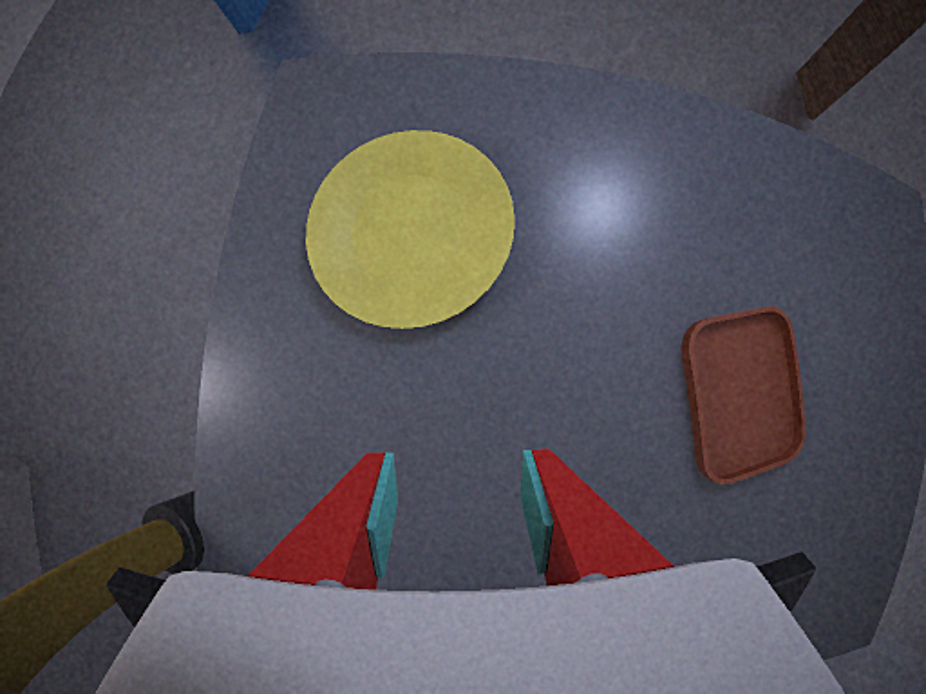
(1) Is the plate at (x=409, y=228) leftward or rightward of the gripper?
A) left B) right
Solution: A
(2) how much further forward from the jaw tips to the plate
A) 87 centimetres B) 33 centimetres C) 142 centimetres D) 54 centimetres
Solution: B
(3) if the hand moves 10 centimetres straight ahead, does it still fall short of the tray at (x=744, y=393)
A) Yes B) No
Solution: A
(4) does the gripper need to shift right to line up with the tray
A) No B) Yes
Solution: B
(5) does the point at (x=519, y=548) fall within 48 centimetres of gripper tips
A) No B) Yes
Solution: B
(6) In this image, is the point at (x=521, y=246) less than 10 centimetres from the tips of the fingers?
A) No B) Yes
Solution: A
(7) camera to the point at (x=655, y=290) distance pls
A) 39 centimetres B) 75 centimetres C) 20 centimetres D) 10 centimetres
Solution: A
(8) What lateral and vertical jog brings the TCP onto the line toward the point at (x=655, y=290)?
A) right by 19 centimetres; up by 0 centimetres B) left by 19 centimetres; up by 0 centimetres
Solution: A
